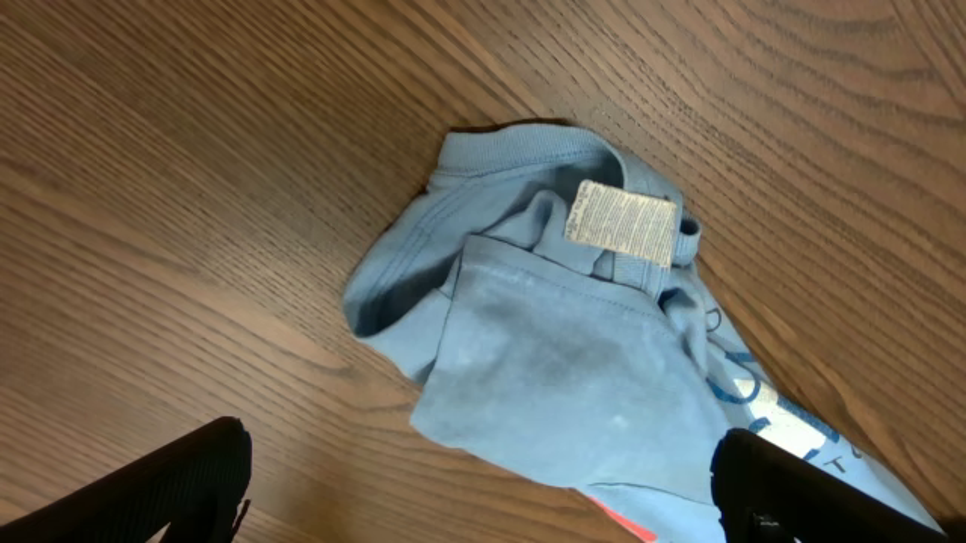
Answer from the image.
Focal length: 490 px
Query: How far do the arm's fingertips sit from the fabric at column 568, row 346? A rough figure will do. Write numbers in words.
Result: Thirteen centimetres.
